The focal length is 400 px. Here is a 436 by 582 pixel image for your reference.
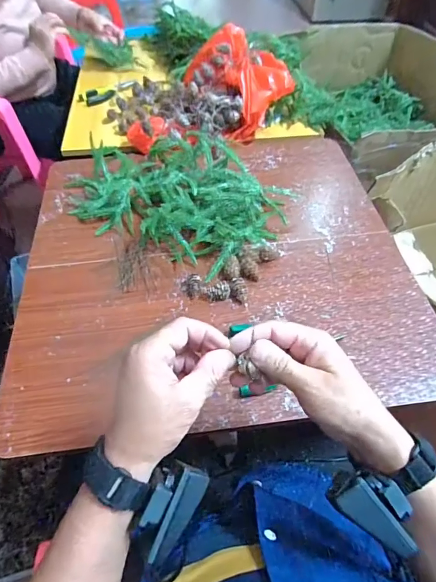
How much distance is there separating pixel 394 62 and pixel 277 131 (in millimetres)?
761

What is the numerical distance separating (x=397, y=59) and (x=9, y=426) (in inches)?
61.13

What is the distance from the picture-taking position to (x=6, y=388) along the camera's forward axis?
19.24 inches

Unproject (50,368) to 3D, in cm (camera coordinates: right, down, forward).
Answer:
(-21.4, 9.9, 50.8)

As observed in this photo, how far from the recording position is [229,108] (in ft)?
2.621

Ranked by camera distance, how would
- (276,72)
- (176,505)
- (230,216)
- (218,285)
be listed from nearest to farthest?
(176,505) → (218,285) → (230,216) → (276,72)

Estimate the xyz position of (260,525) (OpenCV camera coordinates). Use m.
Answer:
(0.039, 0.214, 0.364)

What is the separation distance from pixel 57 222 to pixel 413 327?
1.912ft

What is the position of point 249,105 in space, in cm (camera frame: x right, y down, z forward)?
(6.6, -38.2, 82.0)

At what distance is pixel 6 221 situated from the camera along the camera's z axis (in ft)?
4.225

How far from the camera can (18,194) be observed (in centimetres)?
130.3

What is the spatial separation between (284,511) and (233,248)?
1.167 ft

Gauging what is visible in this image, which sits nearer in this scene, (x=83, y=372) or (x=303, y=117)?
(x=83, y=372)

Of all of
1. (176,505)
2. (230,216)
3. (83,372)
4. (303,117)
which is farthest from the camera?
(303,117)

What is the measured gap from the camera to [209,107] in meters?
0.778

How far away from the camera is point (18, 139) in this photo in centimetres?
107.0

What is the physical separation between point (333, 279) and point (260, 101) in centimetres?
45.3

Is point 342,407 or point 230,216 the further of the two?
point 230,216

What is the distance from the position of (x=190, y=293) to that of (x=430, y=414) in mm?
452

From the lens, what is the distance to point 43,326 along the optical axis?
543mm

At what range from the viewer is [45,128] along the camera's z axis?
3.757 feet

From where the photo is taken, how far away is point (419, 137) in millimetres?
883

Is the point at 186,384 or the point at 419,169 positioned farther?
the point at 419,169
